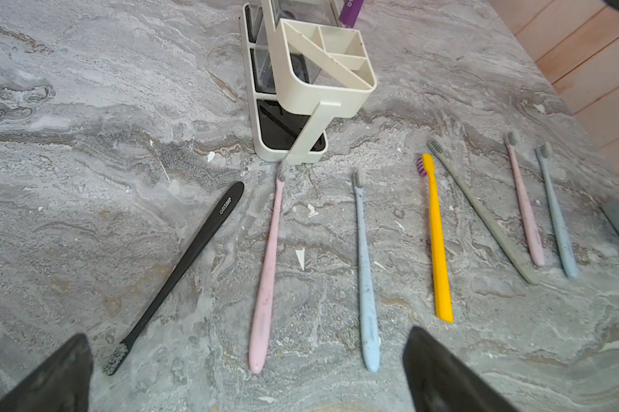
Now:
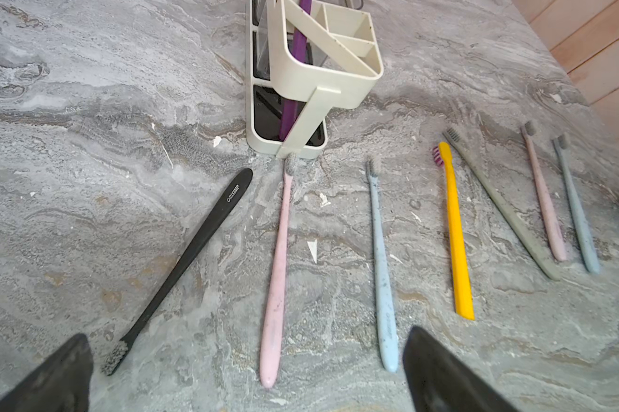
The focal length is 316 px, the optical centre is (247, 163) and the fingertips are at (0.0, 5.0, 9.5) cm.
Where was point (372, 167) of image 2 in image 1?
[358, 178]
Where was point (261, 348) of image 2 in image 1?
[250, 349]
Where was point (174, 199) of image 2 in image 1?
[170, 211]
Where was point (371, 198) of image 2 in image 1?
[357, 207]
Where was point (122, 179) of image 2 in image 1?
[123, 194]
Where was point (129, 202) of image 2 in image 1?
[129, 215]
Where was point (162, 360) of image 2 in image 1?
[159, 361]
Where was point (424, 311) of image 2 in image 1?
[406, 315]
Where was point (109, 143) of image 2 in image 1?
[110, 160]
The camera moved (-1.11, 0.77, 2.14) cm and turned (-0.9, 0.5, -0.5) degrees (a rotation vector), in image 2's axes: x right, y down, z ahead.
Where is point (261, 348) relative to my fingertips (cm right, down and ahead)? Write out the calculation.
In image 1: (250, 349)
Lens distortion: small
Without the rotation = (250, 349) rotated by (0.9, -0.5, 0.5) degrees = (246, 342)
Disparity in x = 246 - 261 = -15 px
Pixels from centre = 246 - 247 = -1 px
Depth = (focal length · move right - pixels from centre · move ahead) / disparity = (316 · (-1.11) - (-1) · 2.14) / (-15) = (-350.76 - (-2.14)) / (-15) = -348.62 / (-15) = 23.2 cm
Right of the camera ≈ 1.0 cm
Down from the camera ≈ 12.6 cm
Offset = (right, down, depth) - fingertips = (1.0, 12.6, 23.2) - (0.0, 5.0, 9.5) = (1.0, 7.6, 13.7) cm
Would the fingertips close on that exact spot? no
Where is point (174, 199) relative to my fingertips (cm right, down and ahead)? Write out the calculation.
In image 1: (170, 211)
Lens distortion: small
Without the rotation = (170, 211) rotated by (0.9, -0.5, 0.5) degrees = (167, 205)
Disparity in x = 167 - 174 = -7 px, too small to triangulate
Depth ≈ 27.5 cm
Right of the camera ≈ -6.4 cm
Down from the camera ≈ 2.9 cm
Offset = (right, down, depth) - fingertips = (-6.4, 2.9, 27.5) - (0.0, 5.0, 9.5) = (-6.4, -2.1, 18.0) cm
Would the fingertips close on that exact spot? no
